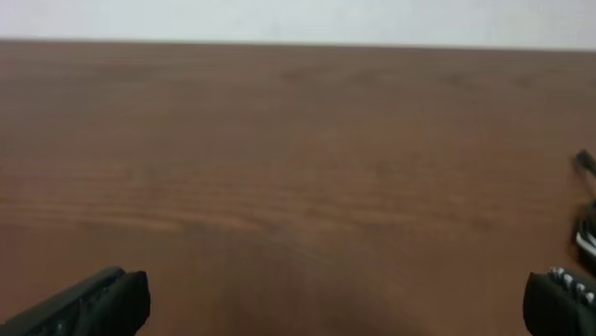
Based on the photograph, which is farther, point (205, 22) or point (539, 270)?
point (205, 22)

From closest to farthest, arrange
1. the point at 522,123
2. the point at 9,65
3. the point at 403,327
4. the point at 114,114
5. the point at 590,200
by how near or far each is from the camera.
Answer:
the point at 403,327
the point at 590,200
the point at 522,123
the point at 114,114
the point at 9,65

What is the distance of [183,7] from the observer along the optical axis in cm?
57.5

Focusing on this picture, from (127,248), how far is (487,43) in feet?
1.740

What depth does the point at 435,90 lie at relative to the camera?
19.12 inches

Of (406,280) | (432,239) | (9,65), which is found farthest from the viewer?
(9,65)

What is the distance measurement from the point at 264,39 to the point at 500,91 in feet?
1.067

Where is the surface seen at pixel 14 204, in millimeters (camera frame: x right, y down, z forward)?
(-219, 28, 351)

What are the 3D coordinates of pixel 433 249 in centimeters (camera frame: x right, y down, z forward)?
(9.9, 5.9, 30.1)

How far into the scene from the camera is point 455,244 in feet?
0.995

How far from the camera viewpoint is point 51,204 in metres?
0.351

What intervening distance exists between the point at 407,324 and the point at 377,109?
254mm

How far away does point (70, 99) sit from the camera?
48.1 cm

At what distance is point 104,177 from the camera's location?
375 millimetres

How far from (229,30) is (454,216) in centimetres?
41.3

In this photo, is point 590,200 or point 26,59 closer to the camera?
point 590,200

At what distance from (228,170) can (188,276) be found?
0.111m

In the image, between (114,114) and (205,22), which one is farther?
(205,22)

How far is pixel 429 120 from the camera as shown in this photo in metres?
0.434

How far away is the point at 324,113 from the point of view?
0.447 m

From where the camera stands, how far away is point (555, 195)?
34.0cm

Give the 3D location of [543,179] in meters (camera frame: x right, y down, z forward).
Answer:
(0.218, 0.011, 0.355)

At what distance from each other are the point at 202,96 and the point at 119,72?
127 millimetres
